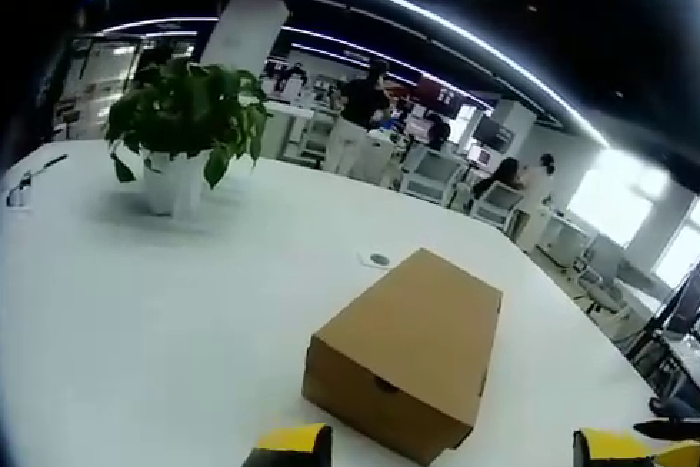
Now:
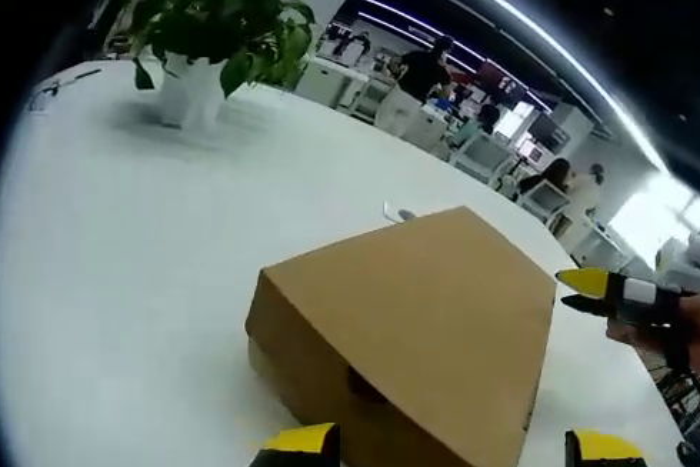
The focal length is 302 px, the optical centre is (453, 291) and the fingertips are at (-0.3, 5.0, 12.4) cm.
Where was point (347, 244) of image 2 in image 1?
[360, 303]
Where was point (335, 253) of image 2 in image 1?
[356, 312]
